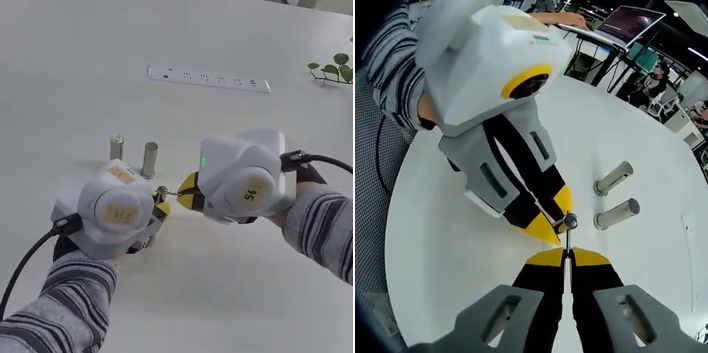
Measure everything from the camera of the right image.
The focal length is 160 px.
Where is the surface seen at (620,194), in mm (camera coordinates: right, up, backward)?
(144, -29, -222)

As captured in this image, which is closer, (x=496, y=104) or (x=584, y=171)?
(x=496, y=104)

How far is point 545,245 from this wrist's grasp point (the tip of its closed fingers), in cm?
4.3

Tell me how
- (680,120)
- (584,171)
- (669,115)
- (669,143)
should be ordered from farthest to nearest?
(669,115), (680,120), (669,143), (584,171)

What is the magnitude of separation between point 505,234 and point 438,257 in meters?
0.08

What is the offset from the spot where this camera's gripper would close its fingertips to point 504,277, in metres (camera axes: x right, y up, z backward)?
(-0.058, -0.037, -0.012)

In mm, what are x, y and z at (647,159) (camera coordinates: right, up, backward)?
(277, 43, -299)

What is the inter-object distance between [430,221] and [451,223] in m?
0.03

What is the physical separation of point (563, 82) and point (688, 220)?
1.729 feet

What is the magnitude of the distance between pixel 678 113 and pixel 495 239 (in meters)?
3.74

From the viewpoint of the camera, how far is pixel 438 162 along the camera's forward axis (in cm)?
17.7

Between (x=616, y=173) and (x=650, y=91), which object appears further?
(x=650, y=91)

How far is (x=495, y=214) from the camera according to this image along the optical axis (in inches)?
4.13

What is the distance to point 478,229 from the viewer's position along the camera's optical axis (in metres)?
0.15

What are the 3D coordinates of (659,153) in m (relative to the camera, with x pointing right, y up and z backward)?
(0.375, 0.073, -0.343)

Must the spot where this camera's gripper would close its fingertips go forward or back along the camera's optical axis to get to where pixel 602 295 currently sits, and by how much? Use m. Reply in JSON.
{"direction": "back", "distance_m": 0.077}

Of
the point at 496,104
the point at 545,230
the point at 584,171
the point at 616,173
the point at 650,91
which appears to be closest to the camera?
the point at 496,104

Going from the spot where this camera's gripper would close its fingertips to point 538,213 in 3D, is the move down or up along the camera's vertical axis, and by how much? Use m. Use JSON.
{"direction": "up", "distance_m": 0.036}

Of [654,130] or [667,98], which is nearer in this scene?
[654,130]

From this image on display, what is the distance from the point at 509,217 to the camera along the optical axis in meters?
0.11

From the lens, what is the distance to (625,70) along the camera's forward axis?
113.1 cm

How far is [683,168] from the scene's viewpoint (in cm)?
36.7

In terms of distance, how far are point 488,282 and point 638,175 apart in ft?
1.03

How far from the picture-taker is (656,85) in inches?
51.00

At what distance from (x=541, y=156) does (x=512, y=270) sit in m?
0.12

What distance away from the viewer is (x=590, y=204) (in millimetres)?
200

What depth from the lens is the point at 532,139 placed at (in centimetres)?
12.4
